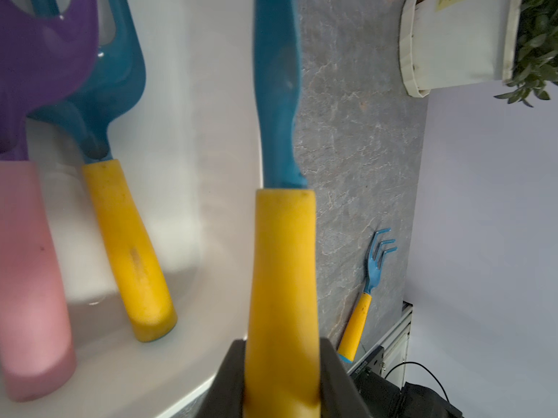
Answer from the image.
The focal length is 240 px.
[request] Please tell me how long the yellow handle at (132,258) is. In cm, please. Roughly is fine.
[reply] Roughly 10 cm.
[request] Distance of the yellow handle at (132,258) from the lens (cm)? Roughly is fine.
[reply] Roughly 13 cm.
